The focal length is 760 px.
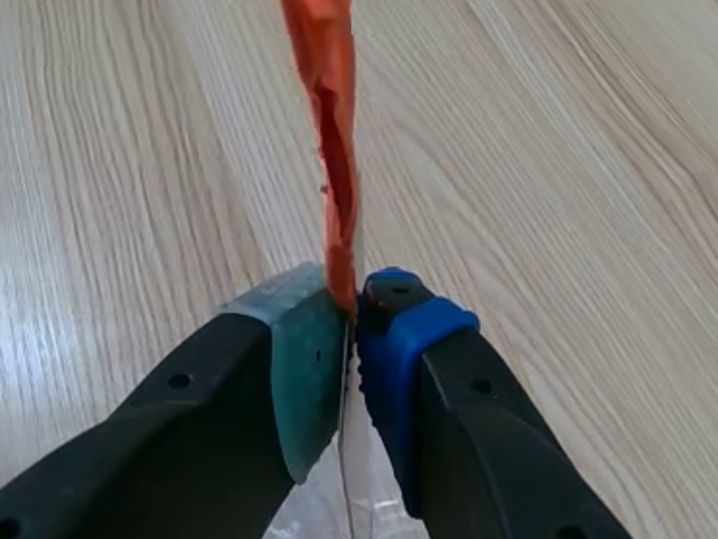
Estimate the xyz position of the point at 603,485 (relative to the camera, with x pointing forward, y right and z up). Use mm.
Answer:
(258, 86, -76)

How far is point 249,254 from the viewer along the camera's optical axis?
1.073 feet

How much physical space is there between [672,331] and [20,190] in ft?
0.964

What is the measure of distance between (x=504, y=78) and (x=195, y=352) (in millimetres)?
296

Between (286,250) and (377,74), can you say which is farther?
(377,74)

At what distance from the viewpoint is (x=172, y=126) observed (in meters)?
0.369

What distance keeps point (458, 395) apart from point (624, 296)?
8.89 inches

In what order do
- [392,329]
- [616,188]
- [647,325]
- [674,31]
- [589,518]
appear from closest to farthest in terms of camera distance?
[589,518]
[392,329]
[647,325]
[616,188]
[674,31]

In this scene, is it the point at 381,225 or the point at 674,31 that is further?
the point at 674,31

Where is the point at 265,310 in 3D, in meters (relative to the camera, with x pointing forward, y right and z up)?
(0.106, -0.013, -0.006)

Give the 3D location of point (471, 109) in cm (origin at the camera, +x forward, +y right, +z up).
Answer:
(35.1, 5.3, 7.5)

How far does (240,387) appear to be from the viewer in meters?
0.093

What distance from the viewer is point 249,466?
9.8 centimetres

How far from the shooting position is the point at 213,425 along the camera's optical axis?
88mm

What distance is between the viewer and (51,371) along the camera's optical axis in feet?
1.023

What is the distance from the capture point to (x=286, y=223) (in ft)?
1.092

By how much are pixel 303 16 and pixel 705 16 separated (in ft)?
1.120

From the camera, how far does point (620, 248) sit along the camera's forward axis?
11.97 inches

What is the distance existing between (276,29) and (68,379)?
201 millimetres

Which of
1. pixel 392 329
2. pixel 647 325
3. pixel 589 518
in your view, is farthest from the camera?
pixel 647 325

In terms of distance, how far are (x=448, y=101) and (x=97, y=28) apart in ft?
0.637

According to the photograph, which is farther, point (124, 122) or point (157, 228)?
point (124, 122)

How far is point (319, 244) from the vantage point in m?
0.325
